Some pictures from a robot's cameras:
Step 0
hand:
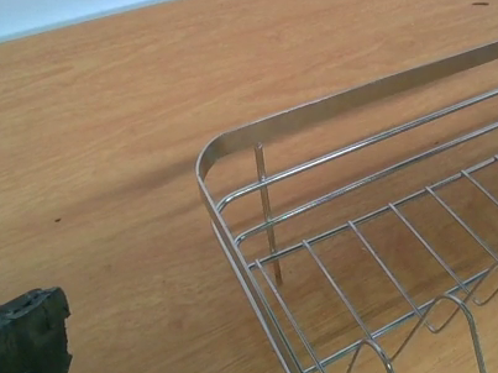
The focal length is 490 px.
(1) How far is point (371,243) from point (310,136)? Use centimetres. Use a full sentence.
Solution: The vector from point (371,243) to point (310,136) has a length of 10.1cm.
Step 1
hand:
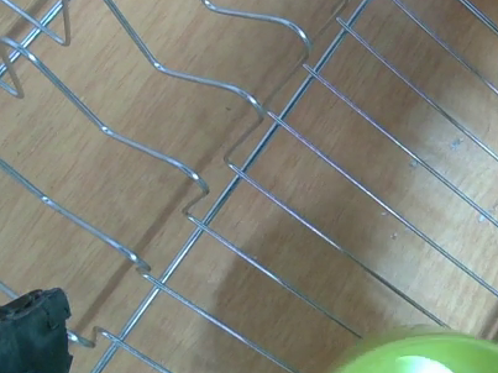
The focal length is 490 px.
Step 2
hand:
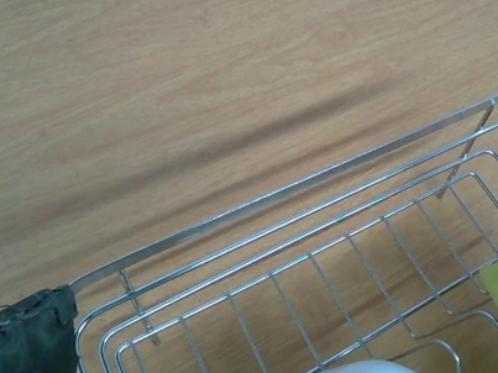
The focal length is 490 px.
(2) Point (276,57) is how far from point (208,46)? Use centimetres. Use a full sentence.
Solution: As the crow flies, point (208,46) to point (276,57) is 6.0cm.
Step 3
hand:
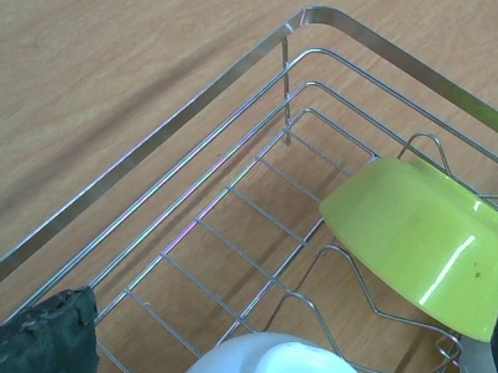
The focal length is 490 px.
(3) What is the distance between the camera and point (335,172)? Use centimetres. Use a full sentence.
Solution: From where the picture was taken, point (335,172) is about 36.2cm away.
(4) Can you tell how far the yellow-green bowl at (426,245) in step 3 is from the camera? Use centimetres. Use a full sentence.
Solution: Looking through the camera, the yellow-green bowl at (426,245) in step 3 is about 21.2cm away.
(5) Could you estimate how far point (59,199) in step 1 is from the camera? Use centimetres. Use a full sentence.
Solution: From where the picture was taken, point (59,199) in step 1 is about 24.0cm away.
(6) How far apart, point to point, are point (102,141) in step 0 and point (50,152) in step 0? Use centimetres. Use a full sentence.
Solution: Between point (102,141) in step 0 and point (50,152) in step 0, the distance is 3.7cm.
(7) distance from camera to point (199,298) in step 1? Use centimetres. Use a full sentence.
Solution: Point (199,298) in step 1 sits 25.2cm from the camera.
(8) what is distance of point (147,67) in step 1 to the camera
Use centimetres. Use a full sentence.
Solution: Looking through the camera, point (147,67) in step 1 is about 24.6cm away.
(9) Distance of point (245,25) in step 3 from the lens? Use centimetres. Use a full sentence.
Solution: The image puts point (245,25) in step 3 at a depth of 42.4cm.
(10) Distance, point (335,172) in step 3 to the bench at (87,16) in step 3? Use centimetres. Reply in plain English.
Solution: Straight-line distance, point (335,172) in step 3 to the bench at (87,16) in step 3: 25.3cm.
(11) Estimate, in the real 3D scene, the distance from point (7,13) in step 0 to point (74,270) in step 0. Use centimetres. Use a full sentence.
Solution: The actual distance between point (7,13) in step 0 and point (74,270) in step 0 is close to 30.3cm.
